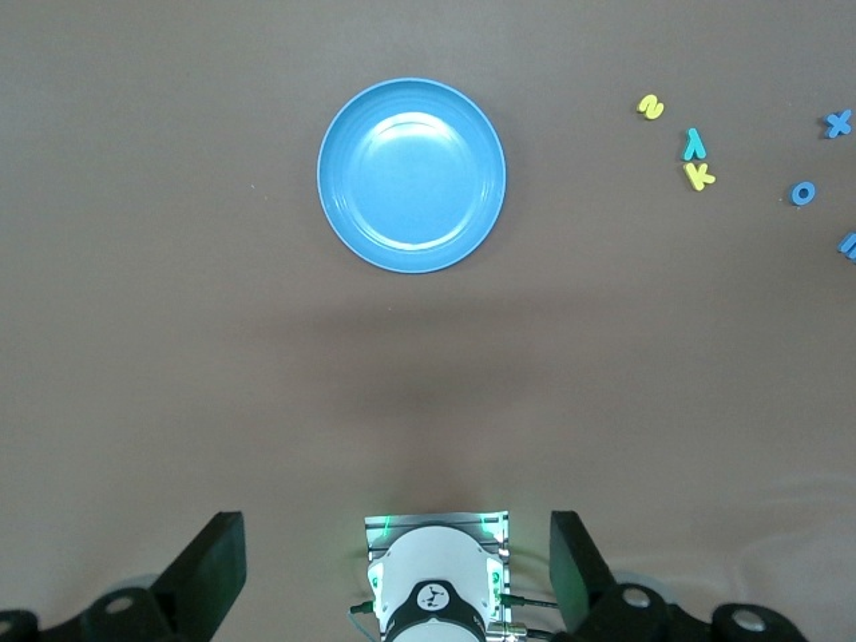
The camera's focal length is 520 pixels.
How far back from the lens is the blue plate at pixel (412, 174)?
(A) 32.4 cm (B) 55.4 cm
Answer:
(B)
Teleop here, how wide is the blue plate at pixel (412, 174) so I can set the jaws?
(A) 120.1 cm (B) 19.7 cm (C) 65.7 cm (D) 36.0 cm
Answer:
(B)
